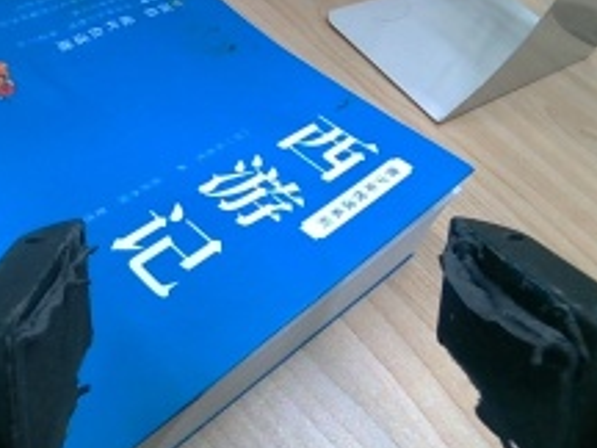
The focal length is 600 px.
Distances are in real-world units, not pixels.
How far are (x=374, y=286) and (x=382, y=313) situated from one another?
0.42 inches

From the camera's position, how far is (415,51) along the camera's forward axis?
311mm

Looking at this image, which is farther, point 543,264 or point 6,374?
point 543,264

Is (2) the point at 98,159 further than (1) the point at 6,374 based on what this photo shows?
Yes

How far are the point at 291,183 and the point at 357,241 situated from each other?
27mm

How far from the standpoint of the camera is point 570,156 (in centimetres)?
29.8

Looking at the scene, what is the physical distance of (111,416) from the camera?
0.412 feet

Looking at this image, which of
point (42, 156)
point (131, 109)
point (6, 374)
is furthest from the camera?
point (131, 109)

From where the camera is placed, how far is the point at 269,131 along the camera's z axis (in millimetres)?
196

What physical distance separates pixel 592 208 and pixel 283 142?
157 millimetres

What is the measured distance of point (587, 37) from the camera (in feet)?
1.076

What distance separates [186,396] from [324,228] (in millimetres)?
65

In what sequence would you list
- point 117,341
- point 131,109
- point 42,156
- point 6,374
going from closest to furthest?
point 6,374 → point 117,341 → point 42,156 → point 131,109

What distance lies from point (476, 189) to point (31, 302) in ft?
0.730

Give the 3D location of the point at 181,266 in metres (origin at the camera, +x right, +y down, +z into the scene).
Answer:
(-0.031, 0.011, 0.154)

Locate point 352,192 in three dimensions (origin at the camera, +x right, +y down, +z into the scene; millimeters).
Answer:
(16, -10, 187)

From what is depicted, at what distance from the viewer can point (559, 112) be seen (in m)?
0.318

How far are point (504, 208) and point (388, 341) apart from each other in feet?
0.299

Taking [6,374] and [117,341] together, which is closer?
[6,374]

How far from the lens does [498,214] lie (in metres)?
0.258

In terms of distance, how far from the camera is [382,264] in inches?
7.57

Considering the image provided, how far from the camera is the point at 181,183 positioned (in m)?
0.173

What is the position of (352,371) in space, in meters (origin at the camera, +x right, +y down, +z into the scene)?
(0.016, 0.046, 0.193)
